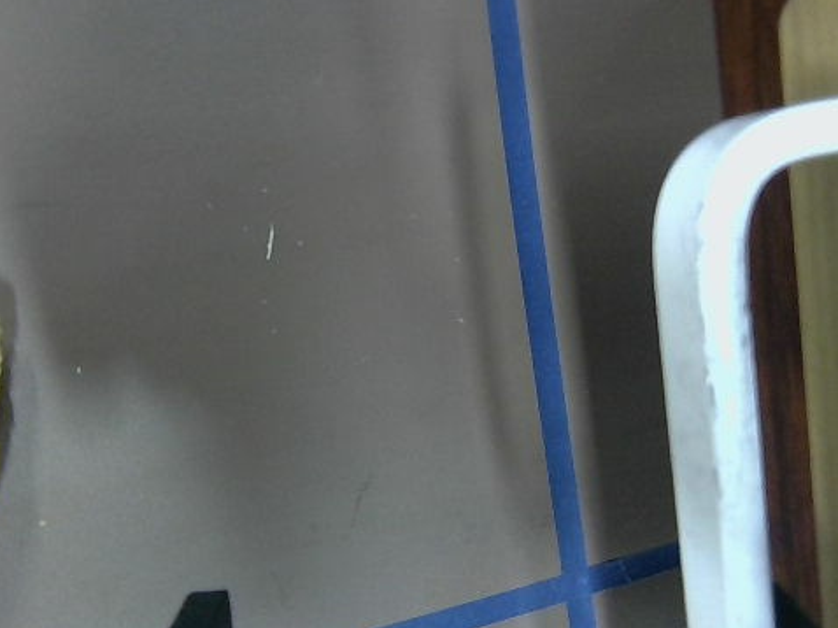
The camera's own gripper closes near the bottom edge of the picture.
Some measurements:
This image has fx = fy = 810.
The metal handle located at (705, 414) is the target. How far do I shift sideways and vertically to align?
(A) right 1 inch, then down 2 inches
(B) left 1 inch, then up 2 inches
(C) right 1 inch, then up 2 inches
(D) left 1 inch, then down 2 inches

C

